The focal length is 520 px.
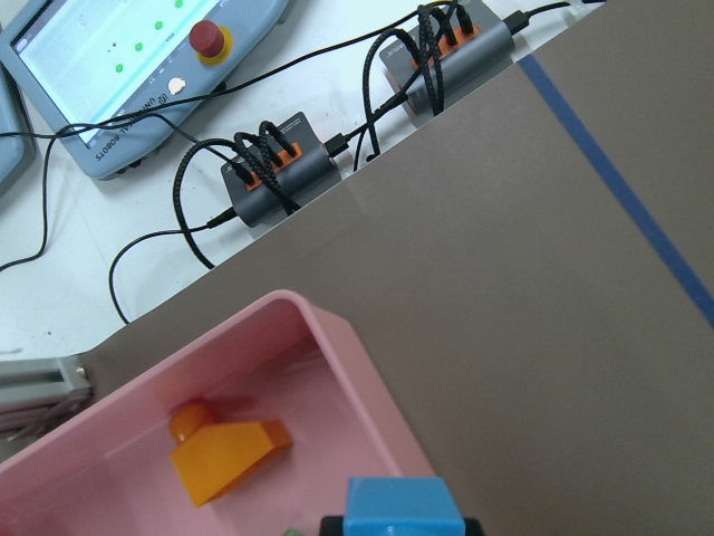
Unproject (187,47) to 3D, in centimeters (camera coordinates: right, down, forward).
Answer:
(-15.7, -20.2, 47.6)

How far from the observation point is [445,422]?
1.021 ft

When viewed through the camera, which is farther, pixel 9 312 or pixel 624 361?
pixel 9 312

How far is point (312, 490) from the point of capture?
1.068 feet

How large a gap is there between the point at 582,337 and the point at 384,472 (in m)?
0.14

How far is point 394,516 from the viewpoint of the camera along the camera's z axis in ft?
0.43

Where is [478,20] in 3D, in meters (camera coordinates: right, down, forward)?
(0.096, -0.197, 0.413)

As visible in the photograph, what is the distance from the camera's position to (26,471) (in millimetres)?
292

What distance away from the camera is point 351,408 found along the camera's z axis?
32.5 cm

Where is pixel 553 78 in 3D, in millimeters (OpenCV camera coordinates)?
(122, -117, 321)

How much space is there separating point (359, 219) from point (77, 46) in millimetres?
385

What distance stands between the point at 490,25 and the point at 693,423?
0.32 m

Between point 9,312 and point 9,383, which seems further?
point 9,312

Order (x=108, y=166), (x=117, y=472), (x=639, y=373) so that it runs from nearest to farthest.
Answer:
1. (x=639, y=373)
2. (x=117, y=472)
3. (x=108, y=166)

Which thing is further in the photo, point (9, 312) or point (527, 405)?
point (9, 312)

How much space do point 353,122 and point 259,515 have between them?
322 millimetres

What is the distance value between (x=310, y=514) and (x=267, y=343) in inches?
4.52

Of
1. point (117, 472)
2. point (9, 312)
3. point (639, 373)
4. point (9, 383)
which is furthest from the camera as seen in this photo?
point (9, 312)

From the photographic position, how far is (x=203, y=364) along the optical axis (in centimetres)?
27.7

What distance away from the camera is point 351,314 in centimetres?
33.3

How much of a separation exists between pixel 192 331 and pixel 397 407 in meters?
0.15

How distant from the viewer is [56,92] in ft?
1.69

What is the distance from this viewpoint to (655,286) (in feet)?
0.96
